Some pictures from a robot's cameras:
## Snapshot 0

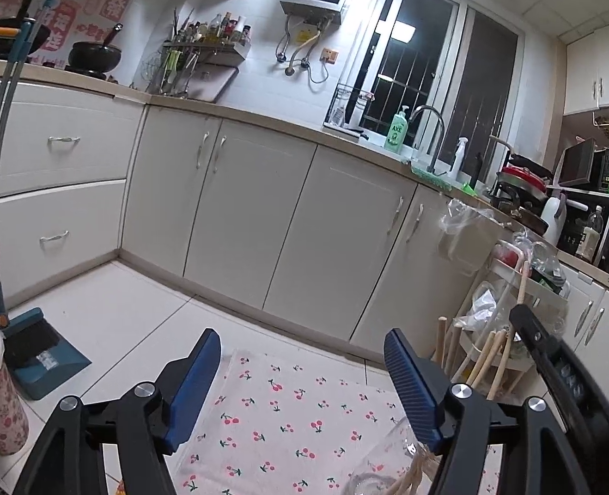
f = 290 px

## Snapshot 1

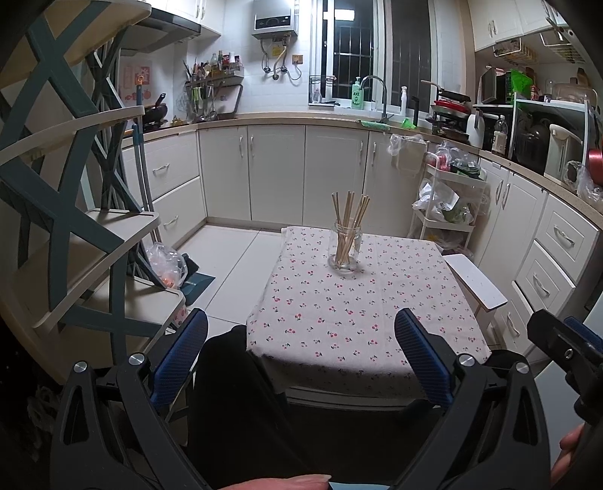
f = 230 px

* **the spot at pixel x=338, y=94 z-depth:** 1.625 m.
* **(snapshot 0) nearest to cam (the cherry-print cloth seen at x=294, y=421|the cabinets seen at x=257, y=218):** The cherry-print cloth.
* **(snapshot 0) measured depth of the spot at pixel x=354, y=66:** 1.386 m.
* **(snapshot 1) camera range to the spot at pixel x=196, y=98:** 1.528 m.
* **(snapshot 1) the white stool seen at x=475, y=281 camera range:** 0.799 m.
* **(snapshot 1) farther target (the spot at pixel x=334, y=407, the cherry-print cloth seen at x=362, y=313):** The spot at pixel x=334, y=407.
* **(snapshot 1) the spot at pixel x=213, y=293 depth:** 1.108 m.
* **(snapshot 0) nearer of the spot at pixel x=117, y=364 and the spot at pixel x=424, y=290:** The spot at pixel x=117, y=364.
